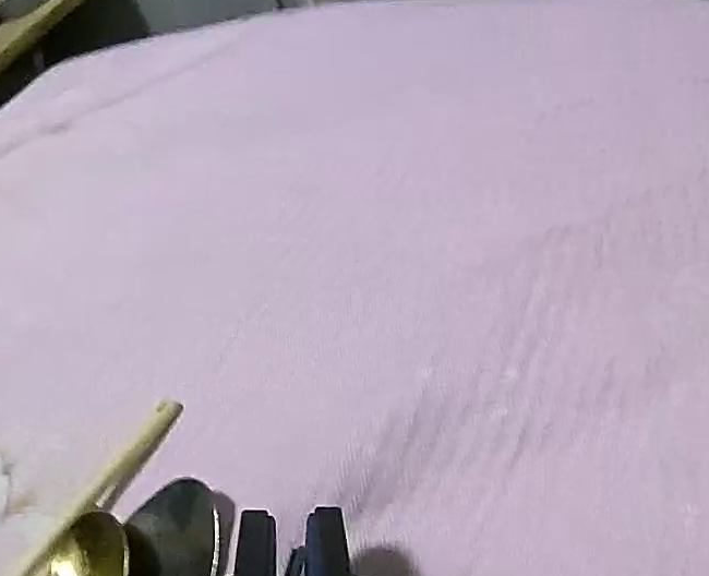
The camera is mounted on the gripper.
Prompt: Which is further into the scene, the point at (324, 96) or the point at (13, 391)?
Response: point at (324, 96)

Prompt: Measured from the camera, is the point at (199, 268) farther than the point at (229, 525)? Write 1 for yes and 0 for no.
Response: 1

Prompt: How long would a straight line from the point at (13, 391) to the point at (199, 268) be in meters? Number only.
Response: 0.076

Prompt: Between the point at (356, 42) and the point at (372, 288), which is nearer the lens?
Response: point at (372, 288)

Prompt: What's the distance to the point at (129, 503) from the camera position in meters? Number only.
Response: 0.158

